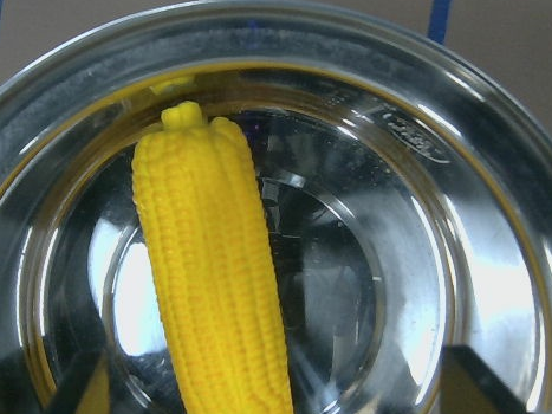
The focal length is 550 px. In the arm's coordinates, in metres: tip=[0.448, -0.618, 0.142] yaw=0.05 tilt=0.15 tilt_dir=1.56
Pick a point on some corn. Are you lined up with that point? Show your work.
Corn: pixel (194, 179)
Going straight down, the gripper lands at: (262, 324)
Offset right in the image ≈ -0.023 m
Offset up in the image ≈ 0.054 m
Image right, in the arm's axes = (cos(yaw), sin(yaw)) = (cos(0.05), sin(0.05)) = (0.999, 0.050)
Image up, in the arm's axes = (-sin(yaw), cos(yaw)) = (-0.050, 0.999)
Move = offset right × image right + offset up × image up = -0.023 × (0.999, 0.050) + 0.054 × (-0.050, 0.999) = (-0.026, 0.053) m
Goal = tip + move = (0.448, -0.618) + (-0.026, 0.053) = (0.422, -0.565) m
Distance to move = √((-0.026)² + 0.053²) = 0.059 m
Lined up (within 0.02 m)? 0.059 ≥ 0.02, so no
